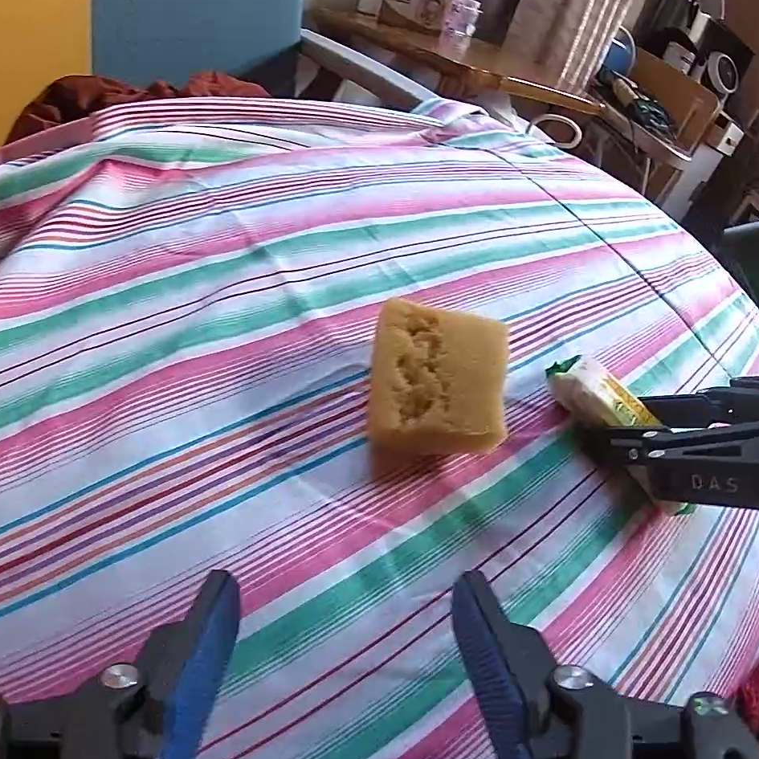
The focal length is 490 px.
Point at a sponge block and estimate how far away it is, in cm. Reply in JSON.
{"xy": [436, 387], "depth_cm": 19.1}
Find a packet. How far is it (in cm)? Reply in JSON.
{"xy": [597, 389], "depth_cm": 22.1}
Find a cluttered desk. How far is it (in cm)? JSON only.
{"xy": [477, 56], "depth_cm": 73.5}
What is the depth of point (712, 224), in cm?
172.6
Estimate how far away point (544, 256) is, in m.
0.33
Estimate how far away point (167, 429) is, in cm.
18.5
